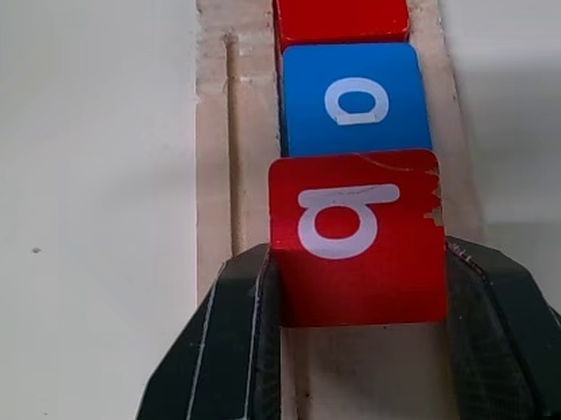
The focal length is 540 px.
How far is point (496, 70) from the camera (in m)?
0.152
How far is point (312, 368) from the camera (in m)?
0.110
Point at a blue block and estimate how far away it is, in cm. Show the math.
Location: (353, 97)
Edges: (283, 102), (423, 94)
Size in pixels = √((423 − 283)² + (102 − 94)²) = 140 px
Real size ≈ 3.3 cm
Distance from the camera = focal length × real size / size in pixels = 540 × 3.3 / 140 = 12.7 cm
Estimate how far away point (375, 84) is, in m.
0.126
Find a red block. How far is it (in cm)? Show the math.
Location: (358, 234)
Edges: (271, 245), (443, 234)
Size in pixels = √((443 − 271)² + (245 − 234)²) = 172 px
Real size ≈ 3.1 cm
Distance from the camera = focal length × real size / size in pixels = 540 × 3.1 / 172 = 9.7 cm
